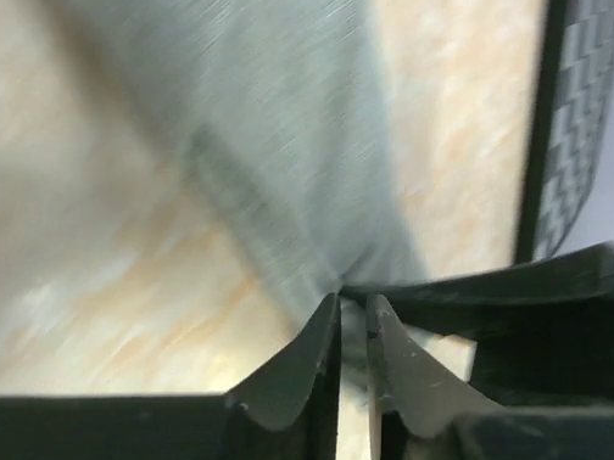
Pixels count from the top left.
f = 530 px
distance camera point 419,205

Seen from the camera, point 419,205 lies at a depth of 315 mm.

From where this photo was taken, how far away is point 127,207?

From the viewpoint of this photo, point 127,207 is 155 mm away.

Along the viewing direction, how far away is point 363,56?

In this image, the depth of point 363,56 is roughly 222 mm.

